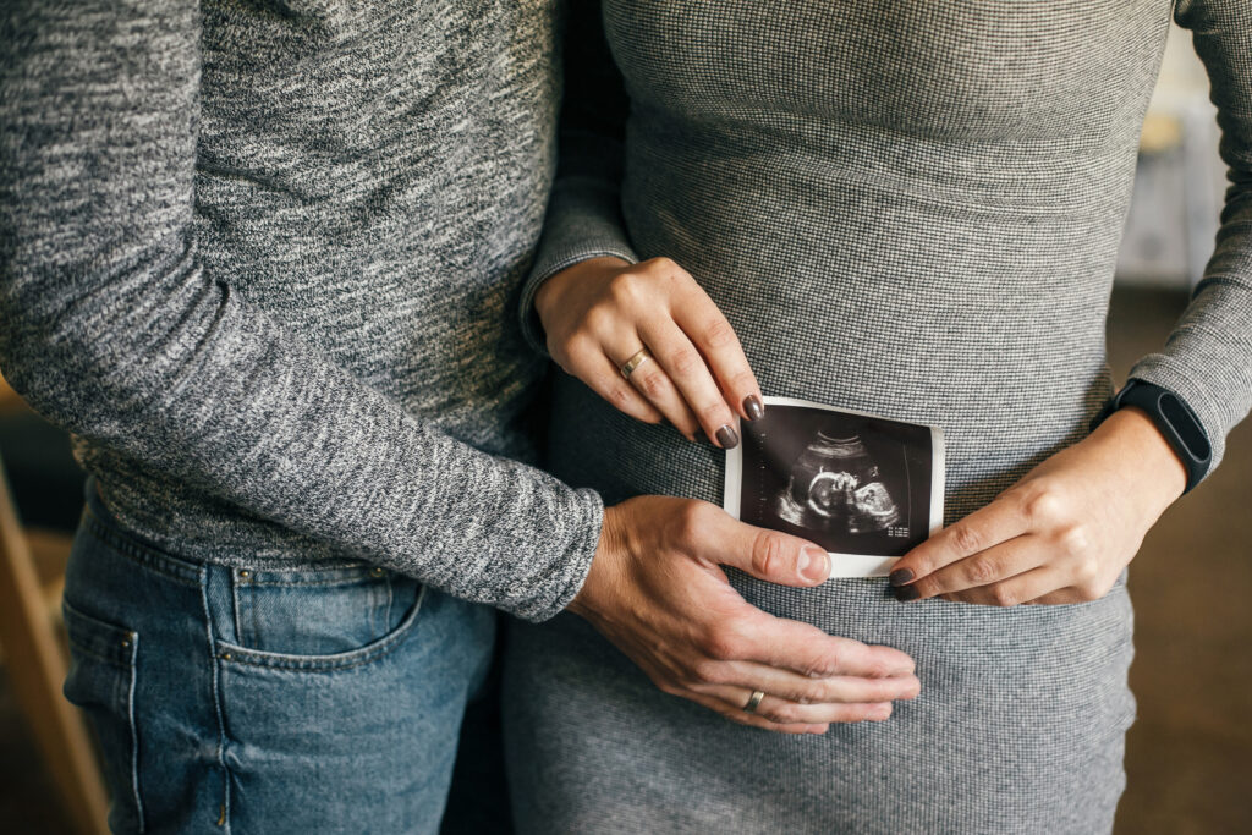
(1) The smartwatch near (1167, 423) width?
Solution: 20 mm.
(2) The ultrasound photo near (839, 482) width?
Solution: 111 mm.
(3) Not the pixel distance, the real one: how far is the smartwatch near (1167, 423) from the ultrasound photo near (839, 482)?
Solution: 161 mm.
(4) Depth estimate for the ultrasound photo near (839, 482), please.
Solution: 646 mm.
